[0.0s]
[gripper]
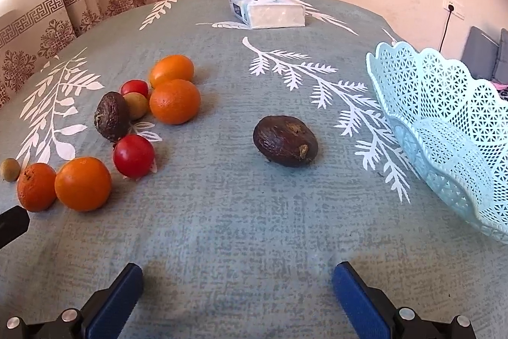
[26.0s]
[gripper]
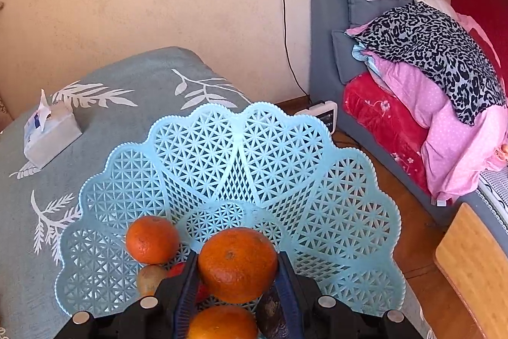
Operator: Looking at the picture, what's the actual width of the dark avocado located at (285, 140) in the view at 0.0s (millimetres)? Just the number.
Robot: 41
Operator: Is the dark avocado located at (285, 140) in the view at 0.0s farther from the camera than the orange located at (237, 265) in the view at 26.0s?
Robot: Yes
